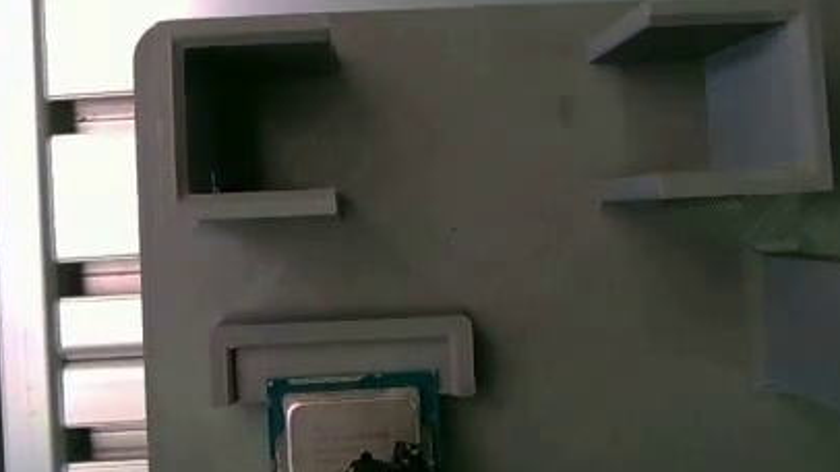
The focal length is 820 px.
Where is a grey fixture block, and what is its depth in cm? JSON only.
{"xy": [725, 104], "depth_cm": 18.4}
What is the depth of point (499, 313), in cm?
19.1
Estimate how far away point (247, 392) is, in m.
0.181
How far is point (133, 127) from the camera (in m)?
0.200
